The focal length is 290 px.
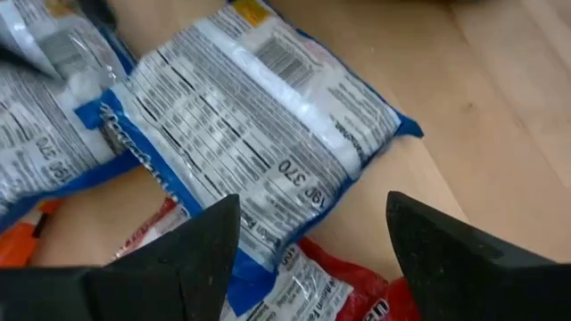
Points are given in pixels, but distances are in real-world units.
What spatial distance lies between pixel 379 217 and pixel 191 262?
11.0 cm

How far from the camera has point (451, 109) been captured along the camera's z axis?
0.15 meters

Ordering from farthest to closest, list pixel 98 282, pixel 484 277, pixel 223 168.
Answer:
pixel 223 168 → pixel 484 277 → pixel 98 282

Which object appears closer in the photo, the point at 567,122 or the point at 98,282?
the point at 98,282

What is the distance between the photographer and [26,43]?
0.15 meters

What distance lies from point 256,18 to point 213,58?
0.03 metres

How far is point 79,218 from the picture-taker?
172 millimetres

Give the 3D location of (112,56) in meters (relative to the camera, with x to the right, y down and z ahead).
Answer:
(-0.094, -0.057, 0.158)

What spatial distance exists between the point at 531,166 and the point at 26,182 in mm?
246

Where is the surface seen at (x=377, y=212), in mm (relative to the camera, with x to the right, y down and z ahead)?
(48, 27, 149)

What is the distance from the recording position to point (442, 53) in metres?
0.15

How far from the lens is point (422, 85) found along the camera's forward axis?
0.15 meters

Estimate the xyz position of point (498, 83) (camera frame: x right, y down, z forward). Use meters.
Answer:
(0.111, -0.040, 0.149)

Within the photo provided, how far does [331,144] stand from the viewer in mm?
124

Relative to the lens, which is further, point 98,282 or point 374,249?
point 374,249

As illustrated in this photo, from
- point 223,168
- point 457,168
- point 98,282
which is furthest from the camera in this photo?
point 457,168

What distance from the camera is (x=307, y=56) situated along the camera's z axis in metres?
0.14

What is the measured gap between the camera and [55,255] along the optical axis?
17.0cm

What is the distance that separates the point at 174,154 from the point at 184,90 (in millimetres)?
30

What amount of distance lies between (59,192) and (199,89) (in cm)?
8.9

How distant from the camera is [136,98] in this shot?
13.3 cm

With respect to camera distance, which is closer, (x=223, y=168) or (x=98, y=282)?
(x=98, y=282)
